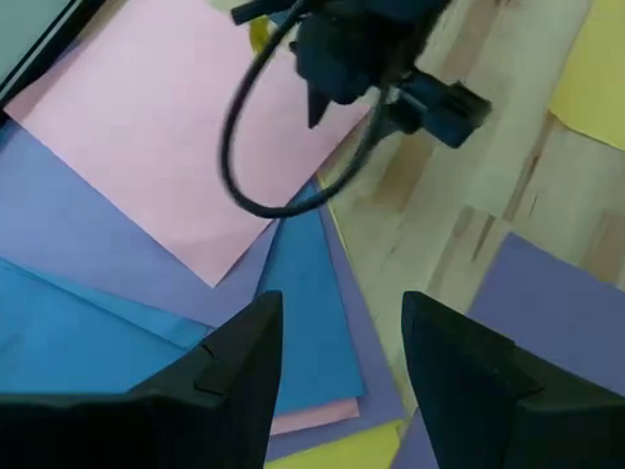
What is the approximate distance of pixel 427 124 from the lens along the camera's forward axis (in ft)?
0.942

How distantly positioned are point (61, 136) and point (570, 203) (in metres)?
0.487

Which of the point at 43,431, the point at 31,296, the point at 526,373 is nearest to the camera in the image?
the point at 43,431

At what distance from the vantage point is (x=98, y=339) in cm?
35.1

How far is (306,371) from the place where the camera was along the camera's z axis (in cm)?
33.5

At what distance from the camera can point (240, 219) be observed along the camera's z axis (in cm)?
37.8

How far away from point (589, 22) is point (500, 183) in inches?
8.00

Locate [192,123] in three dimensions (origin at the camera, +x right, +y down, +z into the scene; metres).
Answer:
(-0.120, -0.110, 0.415)

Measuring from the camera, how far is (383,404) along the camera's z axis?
326mm

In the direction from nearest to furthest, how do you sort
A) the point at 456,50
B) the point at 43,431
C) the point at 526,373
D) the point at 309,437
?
the point at 43,431 → the point at 526,373 → the point at 309,437 → the point at 456,50

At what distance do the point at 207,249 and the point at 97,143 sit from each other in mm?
167

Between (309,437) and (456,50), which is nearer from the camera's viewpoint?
(309,437)

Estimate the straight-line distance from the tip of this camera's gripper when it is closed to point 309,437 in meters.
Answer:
0.252

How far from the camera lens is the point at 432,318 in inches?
3.46

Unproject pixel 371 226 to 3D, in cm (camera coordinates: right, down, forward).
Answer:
(5.2, -0.7, 37.3)

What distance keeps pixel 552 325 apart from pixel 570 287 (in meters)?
0.036

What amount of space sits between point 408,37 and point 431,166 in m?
0.140

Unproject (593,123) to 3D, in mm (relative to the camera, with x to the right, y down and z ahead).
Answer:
(257, -102, 391)

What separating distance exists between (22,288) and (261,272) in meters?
0.219

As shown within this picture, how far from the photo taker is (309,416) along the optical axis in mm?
325

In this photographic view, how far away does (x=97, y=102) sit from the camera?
430 millimetres

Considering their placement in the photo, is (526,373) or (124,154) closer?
(526,373)

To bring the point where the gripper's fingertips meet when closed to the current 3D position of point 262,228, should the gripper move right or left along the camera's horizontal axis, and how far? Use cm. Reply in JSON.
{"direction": "left", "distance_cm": 5.2}

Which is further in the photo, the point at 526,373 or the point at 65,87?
the point at 65,87

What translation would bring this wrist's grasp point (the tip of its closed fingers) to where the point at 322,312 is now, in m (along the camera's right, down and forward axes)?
(0.001, 0.044, 0.240)

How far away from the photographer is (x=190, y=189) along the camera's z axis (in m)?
0.390

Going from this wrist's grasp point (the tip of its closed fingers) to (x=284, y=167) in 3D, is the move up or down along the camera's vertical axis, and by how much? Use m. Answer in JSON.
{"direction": "up", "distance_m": 0.082}
